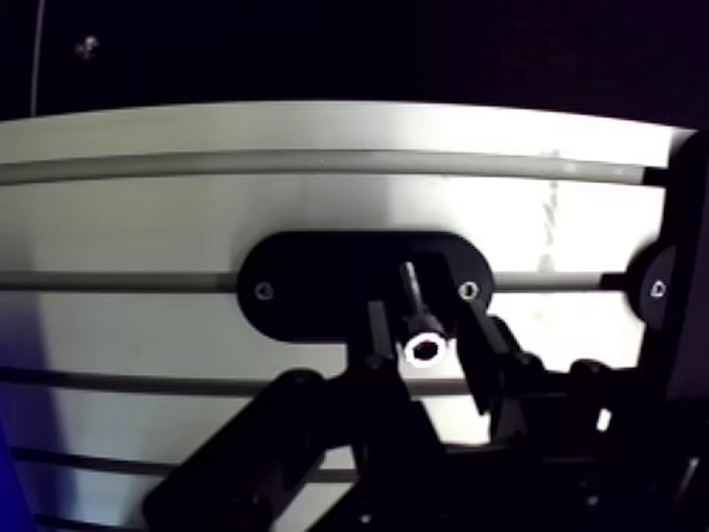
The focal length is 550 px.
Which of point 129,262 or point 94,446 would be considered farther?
point 94,446

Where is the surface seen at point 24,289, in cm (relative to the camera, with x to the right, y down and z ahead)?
(-15.3, 1.1, 22.0)

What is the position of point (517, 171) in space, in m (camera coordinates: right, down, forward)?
(0.069, -0.040, 0.222)

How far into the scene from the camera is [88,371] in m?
0.23

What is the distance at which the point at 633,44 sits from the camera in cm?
20.4

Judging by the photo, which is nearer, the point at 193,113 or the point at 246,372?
the point at 193,113

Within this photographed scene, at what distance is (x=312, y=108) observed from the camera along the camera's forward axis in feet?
0.67

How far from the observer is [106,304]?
222 mm

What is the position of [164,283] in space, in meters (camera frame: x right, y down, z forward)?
(-0.082, 0.008, 0.226)

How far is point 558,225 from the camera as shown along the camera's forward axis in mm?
224

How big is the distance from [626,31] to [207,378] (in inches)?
9.59

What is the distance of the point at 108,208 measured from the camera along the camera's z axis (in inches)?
8.30

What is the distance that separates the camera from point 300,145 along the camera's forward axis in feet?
0.69

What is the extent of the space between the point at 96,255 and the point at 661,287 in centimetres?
25.5

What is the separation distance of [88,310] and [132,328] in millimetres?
22

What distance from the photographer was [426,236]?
0.22 metres

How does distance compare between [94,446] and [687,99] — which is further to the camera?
[94,446]

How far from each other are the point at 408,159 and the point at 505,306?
0.250 ft

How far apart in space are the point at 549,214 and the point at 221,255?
140 mm

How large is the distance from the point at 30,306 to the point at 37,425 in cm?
6.7

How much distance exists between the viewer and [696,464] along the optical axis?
95 millimetres
